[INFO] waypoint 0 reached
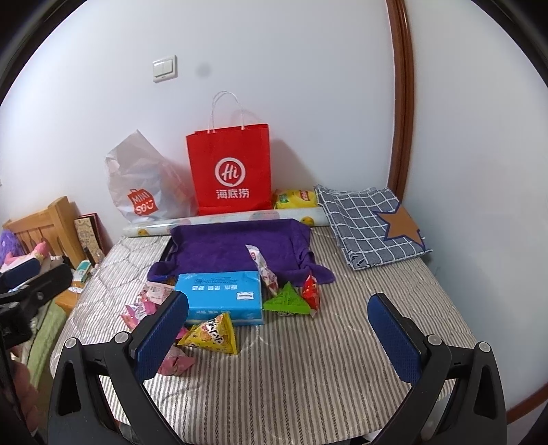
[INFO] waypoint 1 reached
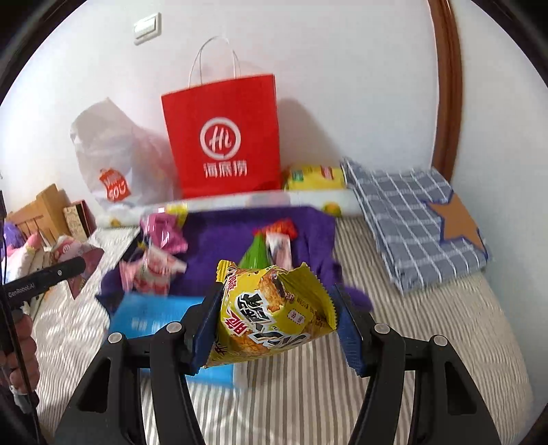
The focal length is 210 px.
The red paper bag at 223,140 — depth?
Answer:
36.7 centimetres
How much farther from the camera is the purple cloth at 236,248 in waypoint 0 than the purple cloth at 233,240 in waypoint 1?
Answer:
15.4 centimetres
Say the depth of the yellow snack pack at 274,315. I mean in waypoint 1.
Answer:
7.9 centimetres
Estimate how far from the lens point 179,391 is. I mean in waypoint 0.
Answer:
22.0 centimetres
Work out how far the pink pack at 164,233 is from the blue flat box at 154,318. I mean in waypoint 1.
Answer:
17.8 centimetres
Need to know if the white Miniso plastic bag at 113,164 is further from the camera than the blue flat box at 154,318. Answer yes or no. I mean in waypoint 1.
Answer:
Yes
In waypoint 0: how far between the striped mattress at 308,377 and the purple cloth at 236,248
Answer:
34.1 centimetres
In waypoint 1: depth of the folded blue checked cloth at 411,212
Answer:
34.3 centimetres
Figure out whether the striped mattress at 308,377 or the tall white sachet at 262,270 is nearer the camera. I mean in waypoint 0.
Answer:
The striped mattress
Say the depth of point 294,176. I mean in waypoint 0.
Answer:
69.9 centimetres
